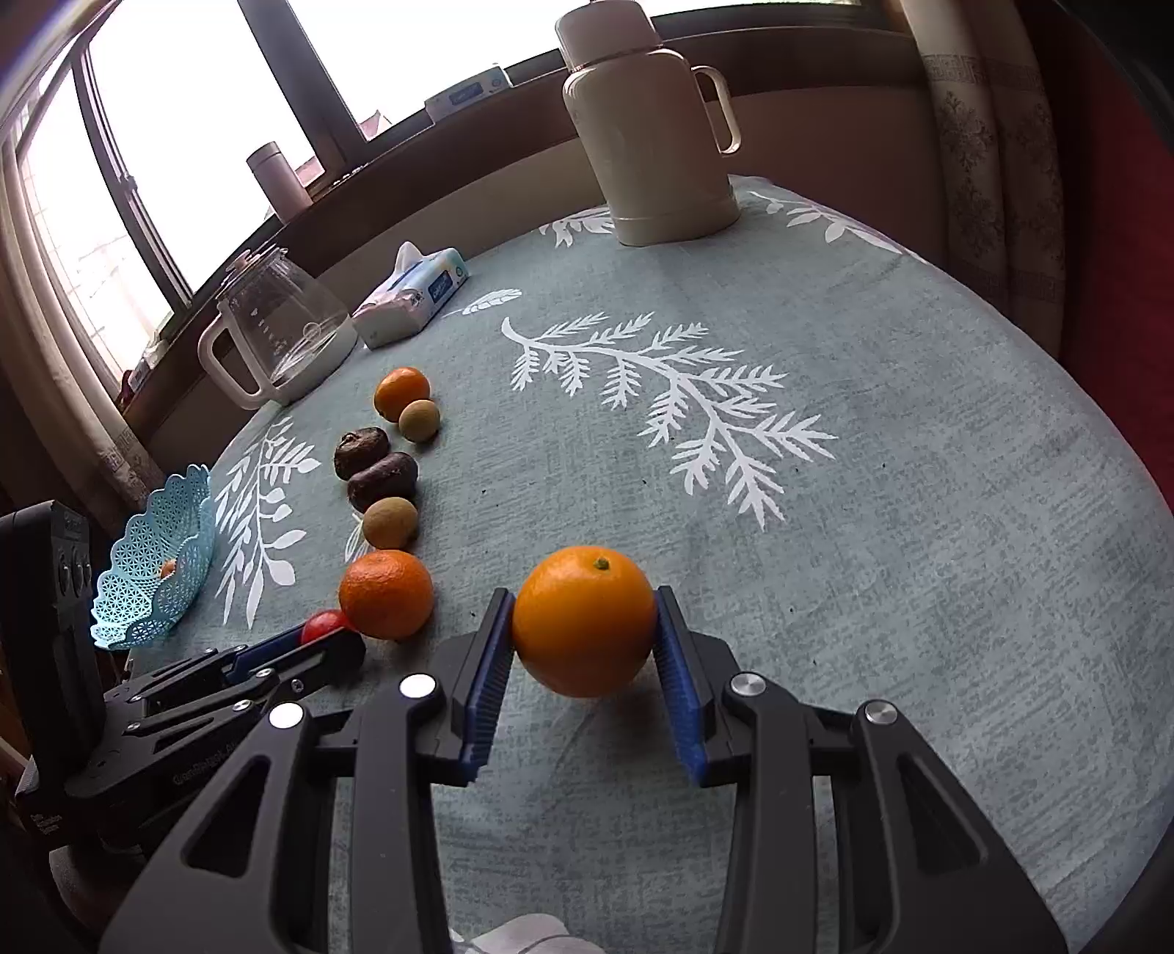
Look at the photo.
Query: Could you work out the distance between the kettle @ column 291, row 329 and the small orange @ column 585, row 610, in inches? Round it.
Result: 23 inches
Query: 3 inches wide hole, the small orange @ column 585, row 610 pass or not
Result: yes
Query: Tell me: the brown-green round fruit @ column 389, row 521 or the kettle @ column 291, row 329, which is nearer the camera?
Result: the brown-green round fruit
